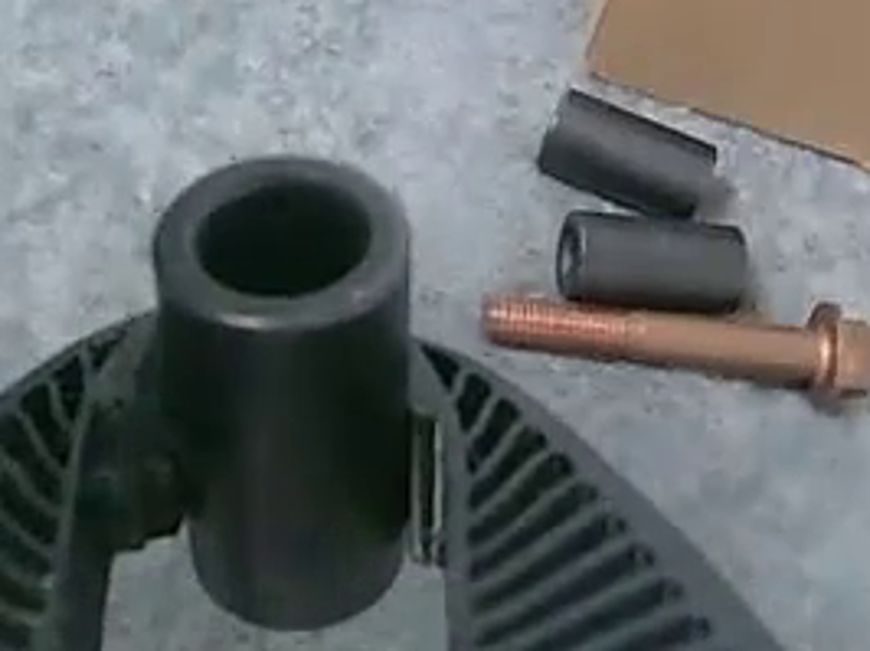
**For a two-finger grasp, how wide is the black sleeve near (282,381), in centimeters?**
Approx. 2.0 cm.

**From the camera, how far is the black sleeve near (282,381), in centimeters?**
Approx. 11.0 cm.

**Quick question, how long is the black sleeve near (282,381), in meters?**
Approx. 0.042 m.

